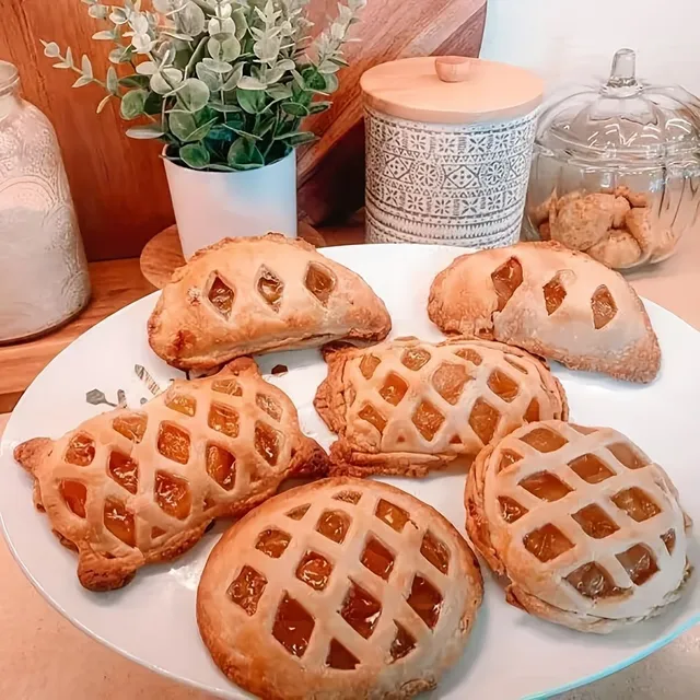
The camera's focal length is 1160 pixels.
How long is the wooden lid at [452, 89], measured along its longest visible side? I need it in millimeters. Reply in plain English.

close to 115 millimeters

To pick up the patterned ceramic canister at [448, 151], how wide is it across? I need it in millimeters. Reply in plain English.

It measures about 120 millimeters.

